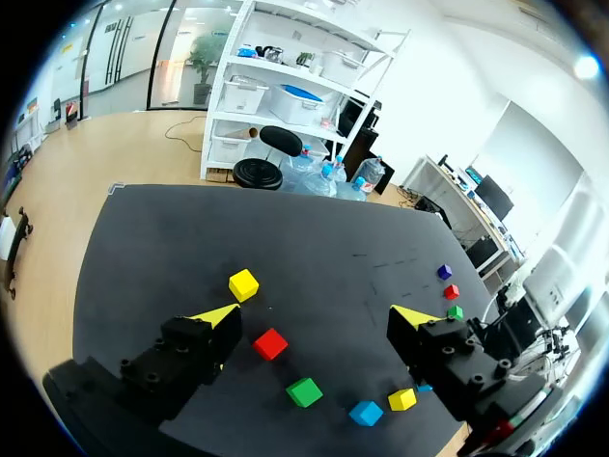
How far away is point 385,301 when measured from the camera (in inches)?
14.11

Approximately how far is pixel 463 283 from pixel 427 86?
2265 mm

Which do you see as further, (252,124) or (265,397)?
(252,124)

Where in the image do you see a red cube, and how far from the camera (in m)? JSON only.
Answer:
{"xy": [451, 291], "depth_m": 0.422}

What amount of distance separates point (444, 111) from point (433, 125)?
27.0 cm

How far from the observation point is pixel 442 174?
83.70 inches

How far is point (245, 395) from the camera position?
0.178 metres

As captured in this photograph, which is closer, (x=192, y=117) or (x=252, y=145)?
(x=252, y=145)

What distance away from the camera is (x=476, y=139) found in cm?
203.9

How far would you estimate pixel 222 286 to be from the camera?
10.61 inches

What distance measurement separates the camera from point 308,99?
3.925 ft

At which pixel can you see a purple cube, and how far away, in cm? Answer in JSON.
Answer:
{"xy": [445, 271], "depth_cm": 46.9}

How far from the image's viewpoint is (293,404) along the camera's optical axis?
0.615 ft

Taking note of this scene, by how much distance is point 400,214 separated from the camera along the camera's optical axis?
628 millimetres

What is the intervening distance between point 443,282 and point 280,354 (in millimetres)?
498

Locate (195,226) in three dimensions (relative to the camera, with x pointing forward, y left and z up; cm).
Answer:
(31.8, 19.0, 0.5)

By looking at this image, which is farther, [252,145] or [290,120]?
[252,145]

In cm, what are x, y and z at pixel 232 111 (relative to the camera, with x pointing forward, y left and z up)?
(116.1, 50.3, 80.2)

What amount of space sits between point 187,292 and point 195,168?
1.653 metres
